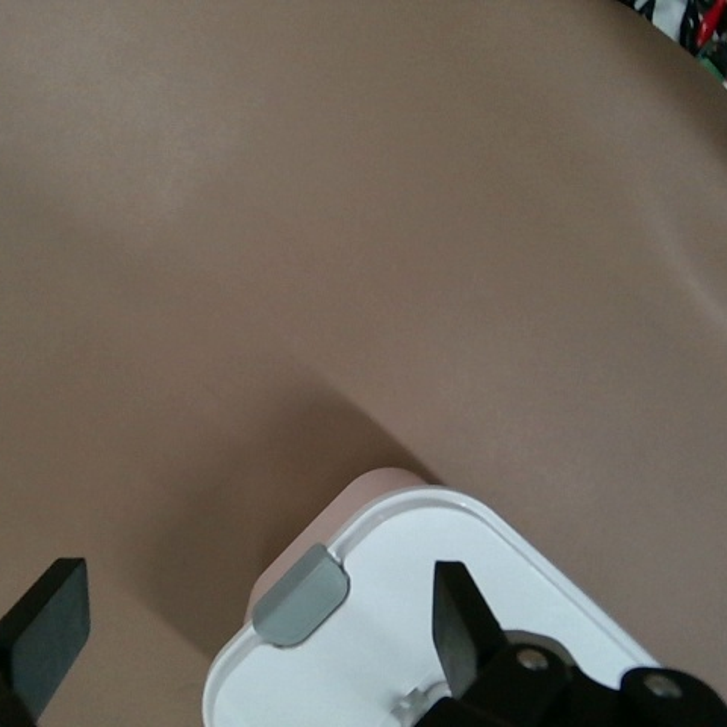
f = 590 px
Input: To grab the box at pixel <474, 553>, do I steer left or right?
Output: right
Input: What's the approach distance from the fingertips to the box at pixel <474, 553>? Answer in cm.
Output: 18.8
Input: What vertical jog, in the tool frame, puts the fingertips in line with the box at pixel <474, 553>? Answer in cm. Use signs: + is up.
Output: -6.7
